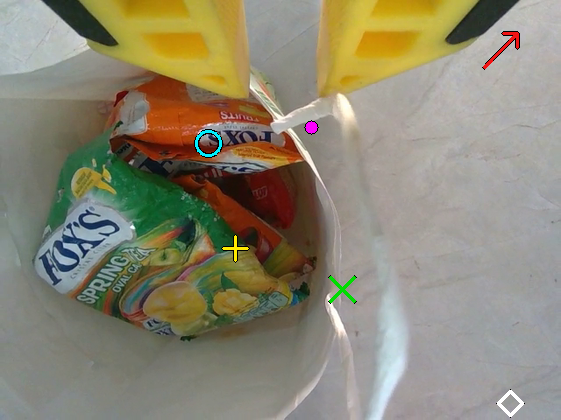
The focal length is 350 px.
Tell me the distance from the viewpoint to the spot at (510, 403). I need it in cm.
42.1
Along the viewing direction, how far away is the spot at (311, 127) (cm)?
37.3
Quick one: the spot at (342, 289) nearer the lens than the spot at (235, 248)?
no
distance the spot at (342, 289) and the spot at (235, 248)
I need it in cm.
25.5
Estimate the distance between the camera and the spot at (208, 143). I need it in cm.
17.7
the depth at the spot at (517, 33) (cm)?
33.1
